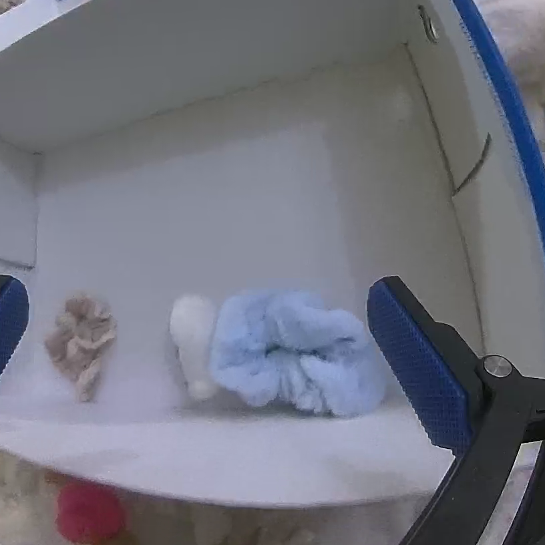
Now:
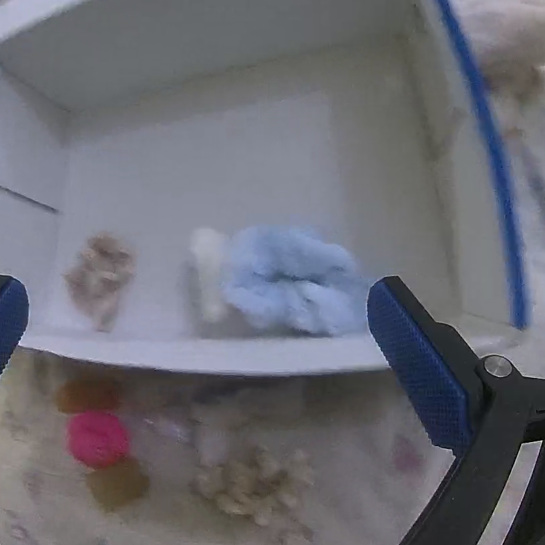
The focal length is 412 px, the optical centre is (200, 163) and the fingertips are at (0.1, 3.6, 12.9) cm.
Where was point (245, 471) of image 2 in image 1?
out of view
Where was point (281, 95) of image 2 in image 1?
[272, 126]
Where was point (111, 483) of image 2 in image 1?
out of view
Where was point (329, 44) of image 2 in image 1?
[324, 60]
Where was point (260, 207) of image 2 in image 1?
[253, 263]
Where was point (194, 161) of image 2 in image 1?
[175, 210]
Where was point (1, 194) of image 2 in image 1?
out of view
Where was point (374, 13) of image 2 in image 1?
[374, 18]
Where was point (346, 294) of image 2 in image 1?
[353, 369]
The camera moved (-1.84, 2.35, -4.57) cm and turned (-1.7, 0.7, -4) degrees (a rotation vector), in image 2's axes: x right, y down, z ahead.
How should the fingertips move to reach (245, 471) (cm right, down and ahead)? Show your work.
In image 1: out of view, so can't triangulate
Estimated depth ≈ 19.8 cm
Right of the camera ≈ 2.7 cm
Down from the camera ≈ 18.7 cm
From the fingertips = (right, down, depth) - fingertips = (2.7, 18.7, 19.8) - (0.1, 3.6, 12.9) = (2.6, 15.1, 6.9) cm
If I closed now, would that point be between the fingertips? no
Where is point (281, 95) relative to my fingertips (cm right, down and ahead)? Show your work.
In image 1: (272, 126)
Lens distortion: small
Corrected for the turn = (272, 126) rotated by (1.7, -0.7, 4) degrees = (270, 119)
Parallax in y = 119 - 95 = 24 px
Pixels from centre = 119 - 163 = -44 px
Depth = (focal length * move down - pixels from centre * move ahead) / parallax = (412 * 2.35 - (-44) * (-4.57)) / 24 = (968.2 - 201.08) / 24 = 767.12 / 24 = 32.0 cm
Right of the camera ≈ 6.4 cm
Down from the camera ≈ -5.5 cm
From the fingertips = (right, down, depth) - fingertips = (6.4, -5.5, 32.0) - (0.1, 3.6, 12.9) = (6.3, -9.1, 19.1) cm
If I closed now, would that point be between the fingertips? no
